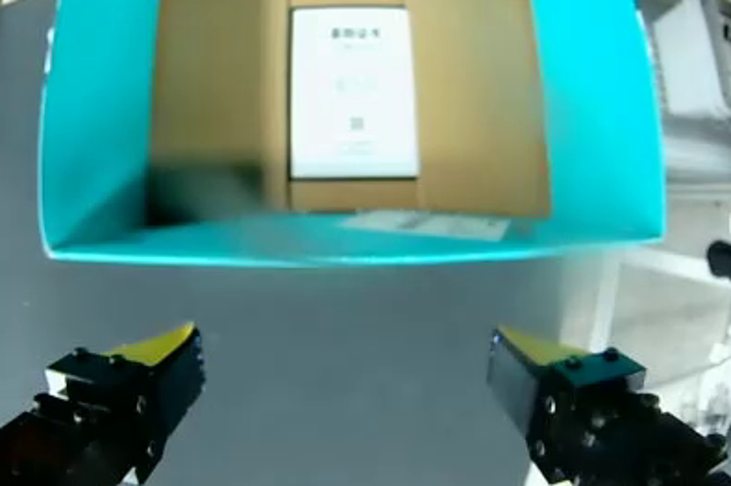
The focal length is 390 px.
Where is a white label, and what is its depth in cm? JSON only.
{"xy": [352, 93], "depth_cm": 34.5}
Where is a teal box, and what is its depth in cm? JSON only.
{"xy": [99, 93], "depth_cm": 24.9}
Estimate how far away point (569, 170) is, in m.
0.309
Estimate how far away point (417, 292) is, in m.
0.347
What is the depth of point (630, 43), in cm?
20.5
